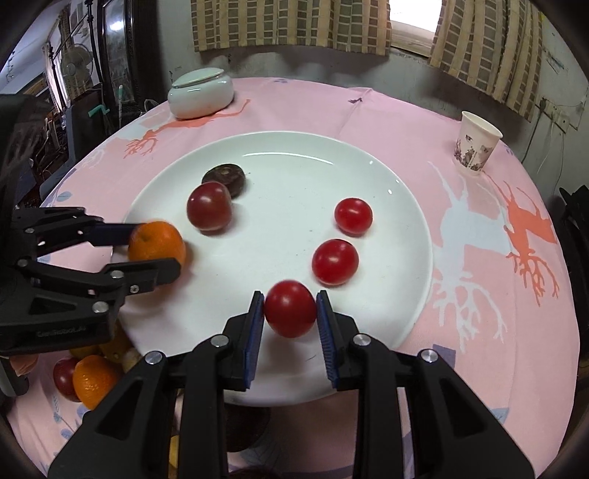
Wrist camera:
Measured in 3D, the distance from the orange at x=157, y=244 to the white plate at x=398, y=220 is 7.4 inches.
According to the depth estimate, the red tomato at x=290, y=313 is 4.2 inches from the camera.
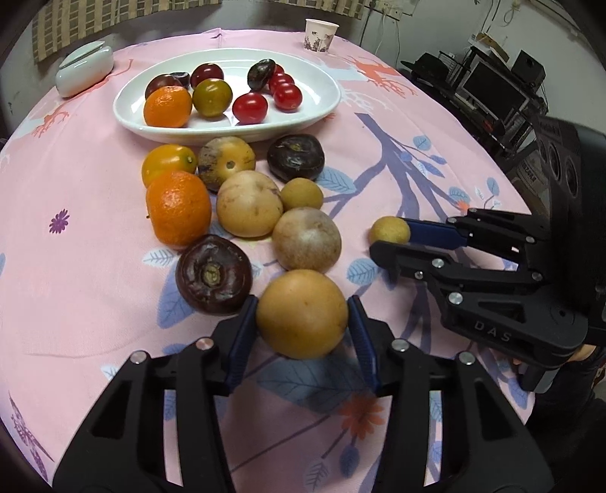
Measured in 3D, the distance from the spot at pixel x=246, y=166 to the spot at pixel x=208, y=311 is 3.8 inches.
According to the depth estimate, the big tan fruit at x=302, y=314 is 3.8 inches from the camera.
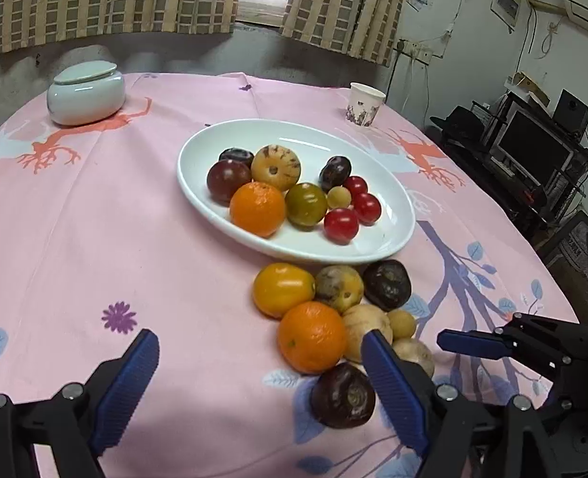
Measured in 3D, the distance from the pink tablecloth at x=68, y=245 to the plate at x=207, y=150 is 7.2 inches.
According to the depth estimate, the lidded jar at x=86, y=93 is 12.2 inches from the camera.
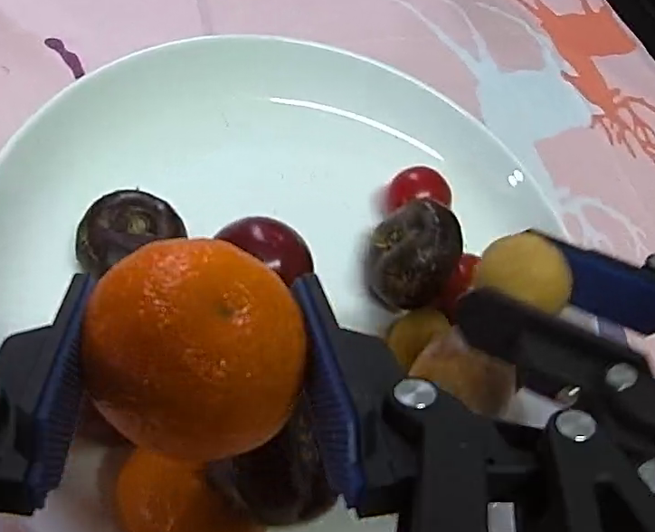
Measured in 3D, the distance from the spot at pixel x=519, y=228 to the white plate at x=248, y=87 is 5.8 inches.
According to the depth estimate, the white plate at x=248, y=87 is 9.8 inches from the camera.
